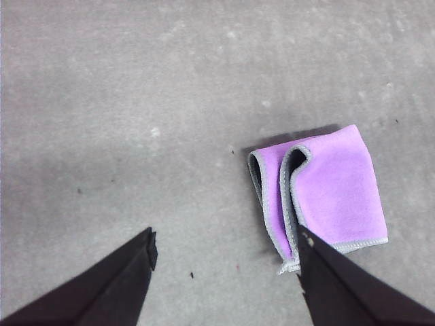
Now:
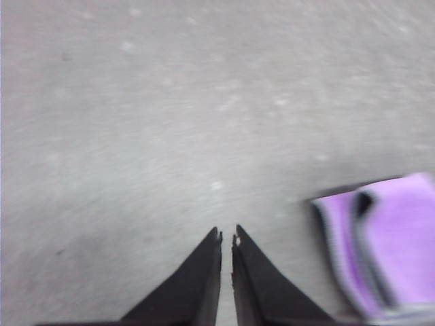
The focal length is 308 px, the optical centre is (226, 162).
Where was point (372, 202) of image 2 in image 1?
[306, 155]
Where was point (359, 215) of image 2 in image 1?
[293, 167]
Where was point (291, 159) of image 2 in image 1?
[236, 104]
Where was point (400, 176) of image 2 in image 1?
[337, 126]
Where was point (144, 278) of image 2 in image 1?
[78, 228]
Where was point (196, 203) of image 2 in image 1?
[133, 151]
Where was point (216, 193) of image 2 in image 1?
[155, 141]
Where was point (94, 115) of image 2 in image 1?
[6, 38]
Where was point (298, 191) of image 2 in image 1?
[240, 140]
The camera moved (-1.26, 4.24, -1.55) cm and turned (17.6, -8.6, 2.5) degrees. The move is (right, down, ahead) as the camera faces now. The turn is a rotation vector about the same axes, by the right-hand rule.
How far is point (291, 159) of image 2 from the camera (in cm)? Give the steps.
Match in image 1: (236, 104)
Lens distortion: small
Without the rotation = (236, 104) rotated by (-17.6, 8.6, -2.5) degrees = (282, 198)
Disparity in y = 198 - 159 = 39 px
Pixels from centre = 198 - 162 = 36 px
Depth = (focal length * move down - pixels from centre * move ahead) / disparity = (308 * 4.24 - 36 * (-1.55)) / 39 = (1305.92 - (-55.8)) / 39 = 1361.72 / 39 = 34.9 cm
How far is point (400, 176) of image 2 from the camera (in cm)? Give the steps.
Match in image 1: (337, 126)
Lens distortion: small
Without the rotation = (337, 126) rotated by (-17.6, 8.6, -2.5) degrees = (395, 216)
Disparity in y = 216 - 176 = 40 px
Pixels from centre = 216 - 162 = 54 px
Depth = (focal length * move down - pixels from centre * move ahead) / disparity = (308 * 4.24 - 54 * (-1.55)) / 40 = (1305.92 - (-83.7)) / 40 = 1389.62 / 40 = 34.7 cm
